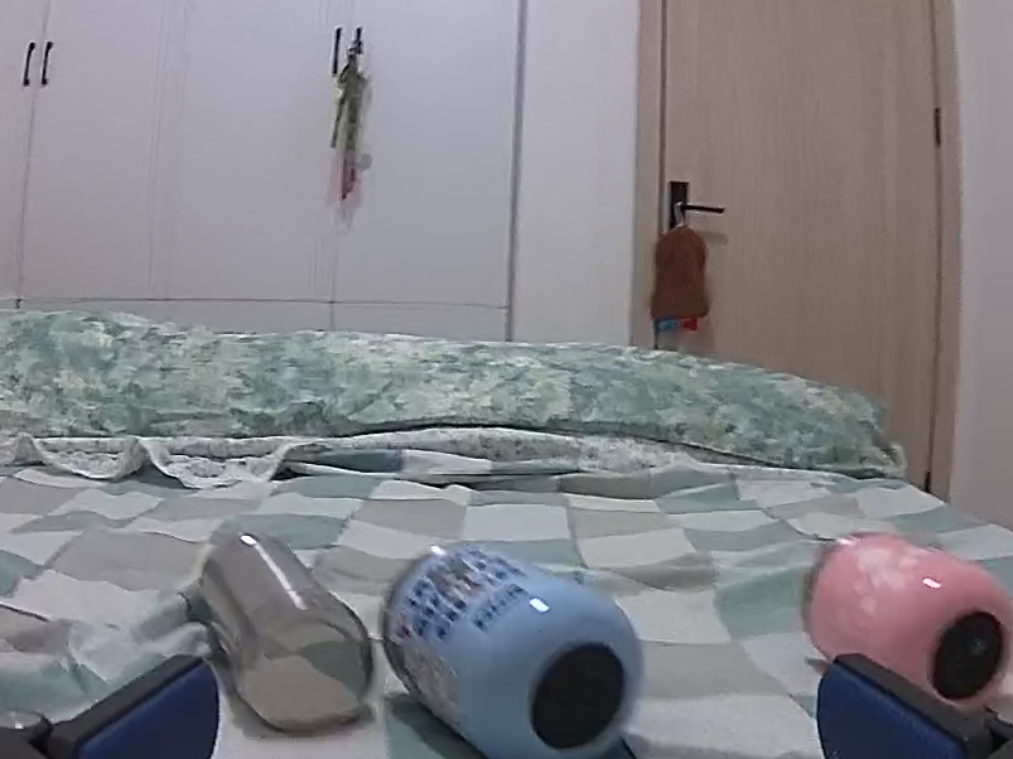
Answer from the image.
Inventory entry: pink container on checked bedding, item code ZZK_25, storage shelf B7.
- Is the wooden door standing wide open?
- No, it is closed.
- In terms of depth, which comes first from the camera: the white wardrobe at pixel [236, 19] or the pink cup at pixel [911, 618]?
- the pink cup
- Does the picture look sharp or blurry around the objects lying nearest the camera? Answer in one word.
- Blurry
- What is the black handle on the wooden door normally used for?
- Opening the door
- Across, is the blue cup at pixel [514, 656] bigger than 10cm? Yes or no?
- no
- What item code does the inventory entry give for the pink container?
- The item code given for the pink container is ZZK_25.
